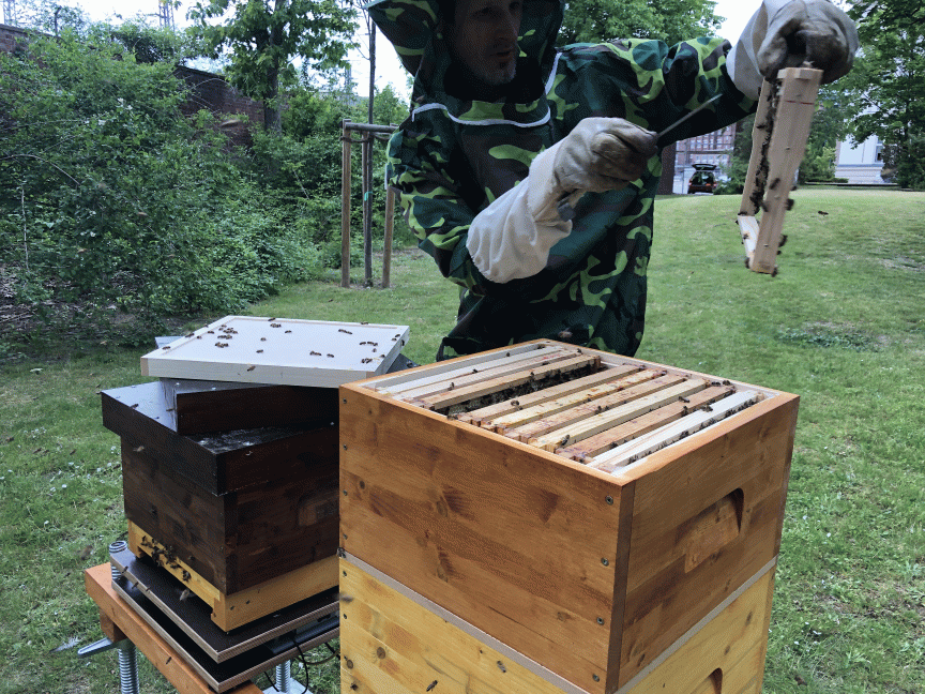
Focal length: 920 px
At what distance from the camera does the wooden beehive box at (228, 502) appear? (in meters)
Around 1.55 m.
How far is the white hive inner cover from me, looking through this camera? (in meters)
Around 1.65 m.
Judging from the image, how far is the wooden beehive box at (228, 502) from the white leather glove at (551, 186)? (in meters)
Around 0.75 m.
